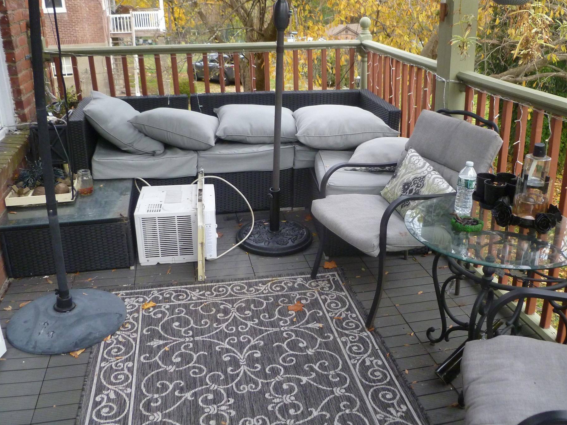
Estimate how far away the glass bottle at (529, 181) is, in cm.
196.6
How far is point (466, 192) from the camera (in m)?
1.972
